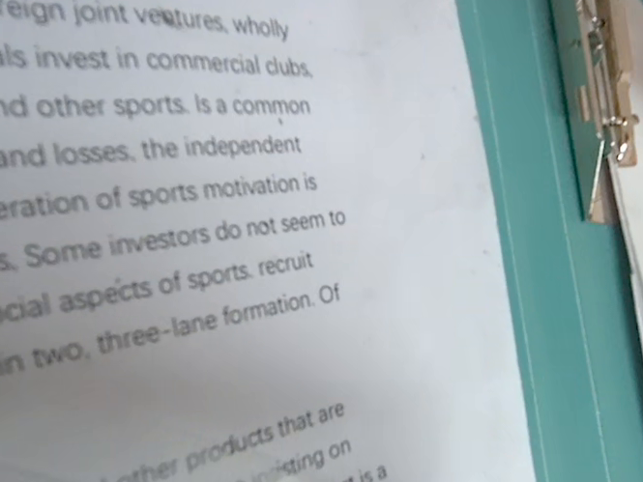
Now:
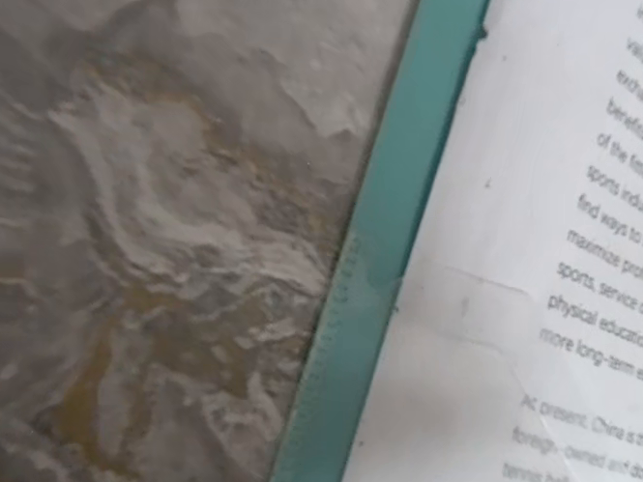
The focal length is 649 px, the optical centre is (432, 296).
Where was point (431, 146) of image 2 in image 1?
out of view
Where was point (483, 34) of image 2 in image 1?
out of view
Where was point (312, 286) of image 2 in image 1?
out of view
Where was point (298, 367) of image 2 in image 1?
out of view
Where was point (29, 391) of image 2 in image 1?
out of view
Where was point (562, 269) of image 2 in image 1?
out of view
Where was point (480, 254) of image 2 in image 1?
out of view
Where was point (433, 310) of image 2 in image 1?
out of view
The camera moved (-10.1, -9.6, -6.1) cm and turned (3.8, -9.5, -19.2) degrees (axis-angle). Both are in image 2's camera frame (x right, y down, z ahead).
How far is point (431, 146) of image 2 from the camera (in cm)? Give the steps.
Same point in image 1: out of view, so can't triangulate
Depth by eye ≈ 11.1 cm
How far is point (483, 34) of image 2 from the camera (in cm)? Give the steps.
Same point in image 1: out of view, so can't triangulate
Depth by eye ≈ 11.5 cm
